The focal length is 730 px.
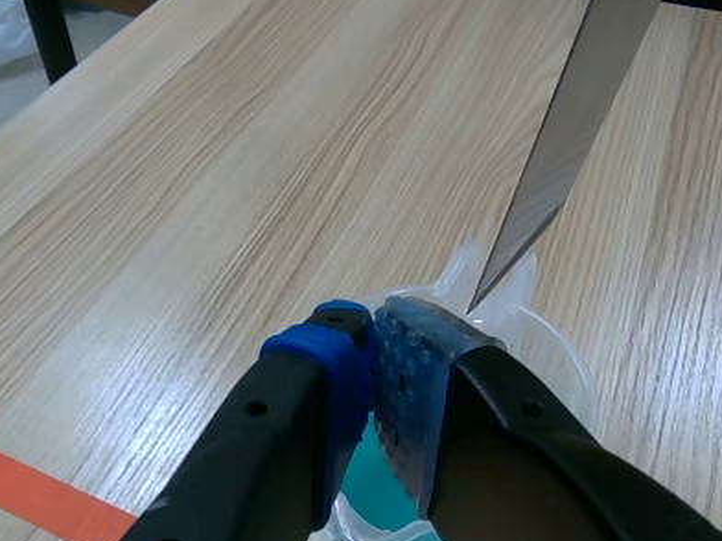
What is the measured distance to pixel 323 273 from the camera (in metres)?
0.379

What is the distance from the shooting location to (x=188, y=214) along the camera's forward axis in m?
0.409

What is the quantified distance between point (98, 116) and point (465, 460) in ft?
1.451

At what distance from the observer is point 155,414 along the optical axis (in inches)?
12.44

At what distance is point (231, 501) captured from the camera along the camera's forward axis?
0.072m

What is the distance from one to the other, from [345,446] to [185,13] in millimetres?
540

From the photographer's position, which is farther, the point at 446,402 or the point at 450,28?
the point at 450,28

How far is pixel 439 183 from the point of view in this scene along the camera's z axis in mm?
431

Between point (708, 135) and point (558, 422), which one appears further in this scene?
point (708, 135)

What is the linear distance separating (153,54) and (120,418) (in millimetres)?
320

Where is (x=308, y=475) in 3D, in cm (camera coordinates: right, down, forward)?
(-0.7, 2.8, 9.8)

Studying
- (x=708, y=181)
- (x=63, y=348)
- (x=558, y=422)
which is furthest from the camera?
(x=708, y=181)

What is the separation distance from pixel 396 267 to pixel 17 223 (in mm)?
217

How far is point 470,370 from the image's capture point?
98 mm

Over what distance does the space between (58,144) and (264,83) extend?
5.71 inches

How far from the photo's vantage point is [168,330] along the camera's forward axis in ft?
1.147

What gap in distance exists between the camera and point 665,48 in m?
0.543

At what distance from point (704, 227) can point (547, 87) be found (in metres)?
0.154

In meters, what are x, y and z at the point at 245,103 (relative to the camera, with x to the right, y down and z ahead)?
(-0.078, -0.112, 0.488)

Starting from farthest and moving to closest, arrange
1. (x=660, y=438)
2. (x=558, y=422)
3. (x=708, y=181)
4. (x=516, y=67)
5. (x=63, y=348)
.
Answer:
(x=516, y=67) → (x=708, y=181) → (x=63, y=348) → (x=660, y=438) → (x=558, y=422)

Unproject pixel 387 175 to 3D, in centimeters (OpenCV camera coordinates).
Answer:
(1.5, -5.6, 43.5)

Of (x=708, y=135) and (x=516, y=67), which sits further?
(x=516, y=67)

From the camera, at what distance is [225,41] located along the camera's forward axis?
0.548 meters
